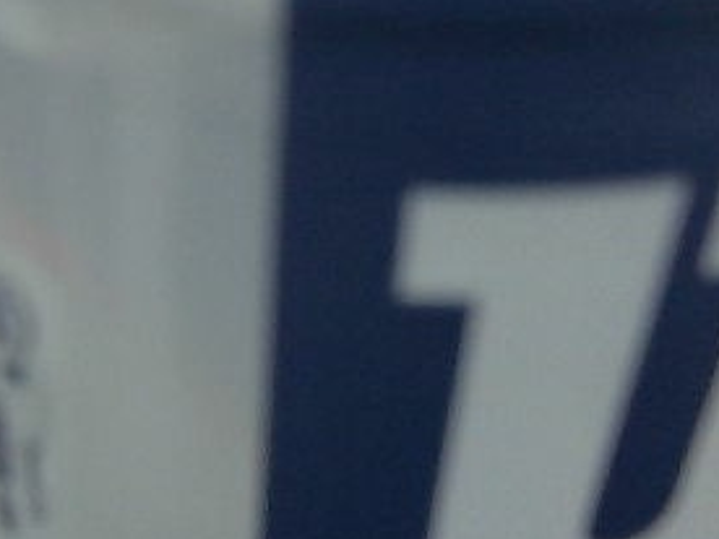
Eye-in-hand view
| distance from camera to point (139,178) (metres) | 0.123 |
| camera depth of point (613,350) (metres) | 0.147 |
| point (121,347) camera depth (metres) | 0.126 |
| point-to-point distance point (121,368)–point (100,480) (metres) | 0.013 |
| measured depth of point (311,160) (metres) | 0.125 |
| point (121,368) depth (metres) | 0.127 |
| measured depth of point (100,480) (metres) | 0.131 |
| point (136,225) depth value (metres) | 0.123 |
